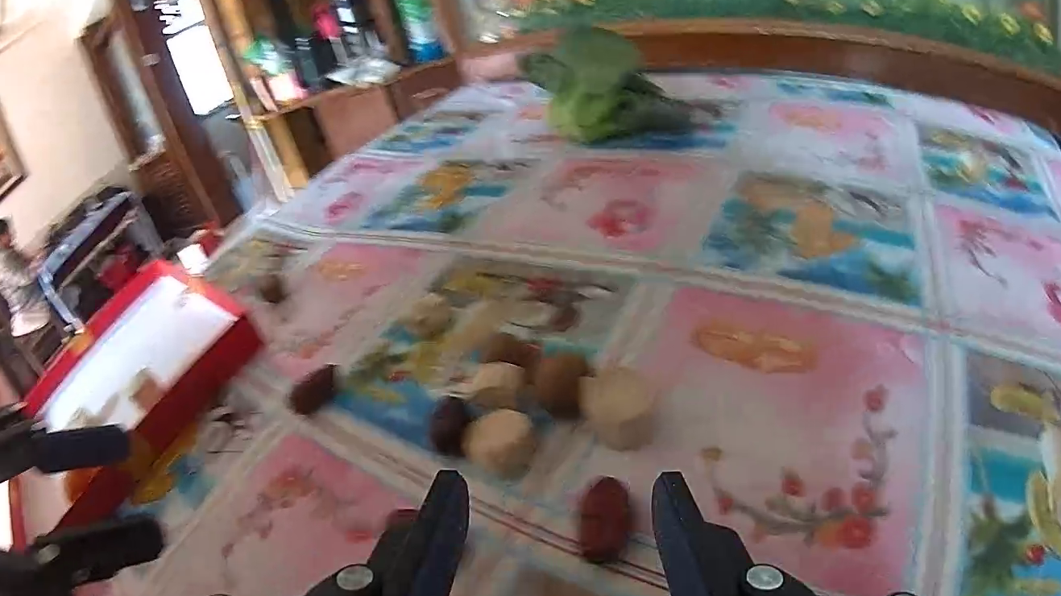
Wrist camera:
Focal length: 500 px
Can you tell how far the fruit-patterned plastic tablecloth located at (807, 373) is from the camera? No need to be exact.
19 centimetres
Can you tell how far the wrinkled dark-red date is from the camera? No need to be exact.
15 centimetres
narrower than 3 centimetres, the wrinkled dark-red date?
Yes
